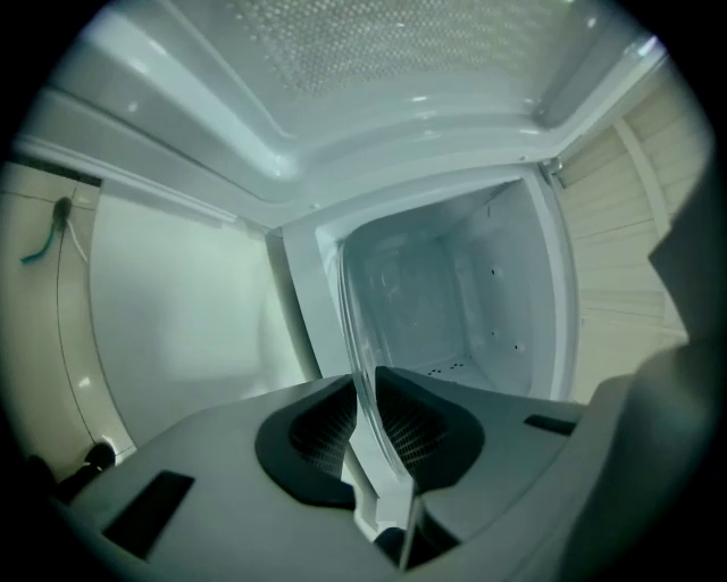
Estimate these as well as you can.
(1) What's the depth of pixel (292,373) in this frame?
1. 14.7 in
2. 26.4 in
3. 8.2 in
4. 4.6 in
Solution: 4. 4.6 in
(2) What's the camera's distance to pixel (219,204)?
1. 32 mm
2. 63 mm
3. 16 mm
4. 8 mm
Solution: 2. 63 mm
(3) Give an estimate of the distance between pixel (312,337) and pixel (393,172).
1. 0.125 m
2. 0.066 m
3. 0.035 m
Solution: 1. 0.125 m
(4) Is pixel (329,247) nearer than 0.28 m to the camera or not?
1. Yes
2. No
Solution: 1. Yes
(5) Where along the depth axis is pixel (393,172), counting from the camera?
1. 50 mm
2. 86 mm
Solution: 2. 86 mm
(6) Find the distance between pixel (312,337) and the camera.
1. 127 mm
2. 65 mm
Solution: 1. 127 mm
